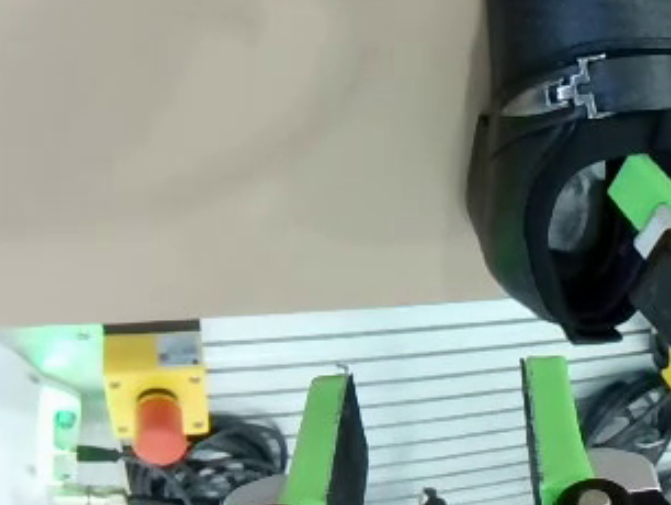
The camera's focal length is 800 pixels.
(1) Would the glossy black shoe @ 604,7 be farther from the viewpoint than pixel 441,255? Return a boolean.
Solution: False
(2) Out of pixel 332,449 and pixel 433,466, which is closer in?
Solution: Pixel 332,449.
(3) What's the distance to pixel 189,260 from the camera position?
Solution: 39.1 cm.
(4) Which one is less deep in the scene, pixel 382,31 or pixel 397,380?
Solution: Pixel 382,31.
